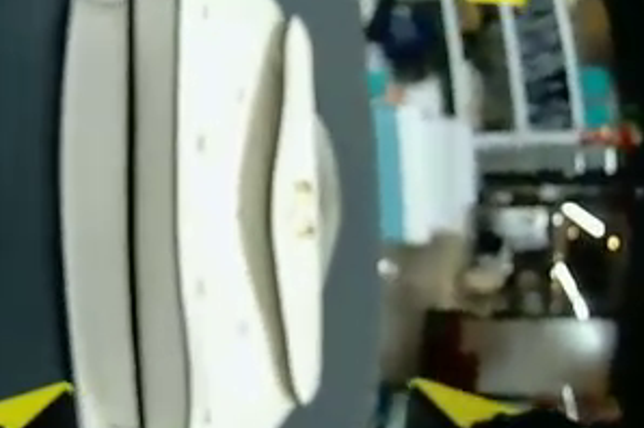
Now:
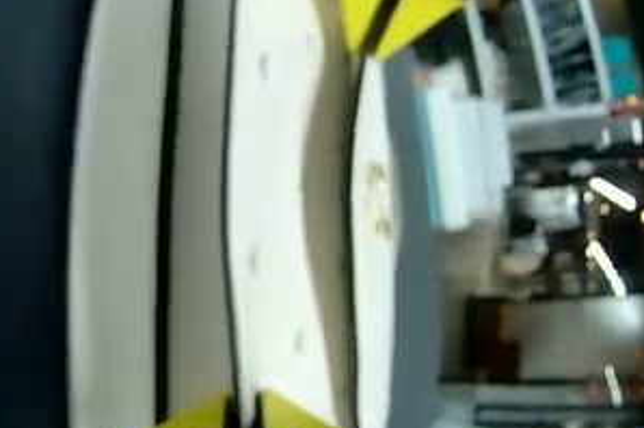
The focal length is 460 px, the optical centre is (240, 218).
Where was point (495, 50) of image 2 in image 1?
[473, 71]
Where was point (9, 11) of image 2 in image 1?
[32, 84]
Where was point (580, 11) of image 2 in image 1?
[560, 40]
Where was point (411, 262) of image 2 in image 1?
[352, 276]
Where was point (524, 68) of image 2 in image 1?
[500, 90]
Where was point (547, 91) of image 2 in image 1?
[520, 116]
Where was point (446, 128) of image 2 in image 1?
[414, 145]
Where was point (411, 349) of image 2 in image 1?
[347, 353]
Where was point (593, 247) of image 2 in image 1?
[558, 269]
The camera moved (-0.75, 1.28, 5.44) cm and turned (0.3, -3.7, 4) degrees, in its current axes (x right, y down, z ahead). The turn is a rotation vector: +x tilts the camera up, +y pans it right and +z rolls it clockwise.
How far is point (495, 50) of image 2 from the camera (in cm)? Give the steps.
In image 1: (473, 71)
Lens distortion: too large to triangulate
Estimated depth: about 230.3 cm
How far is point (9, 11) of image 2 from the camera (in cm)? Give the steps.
In image 1: (32, 84)
Lens distortion: too large to triangulate
Estimated depth: about 10.7 cm
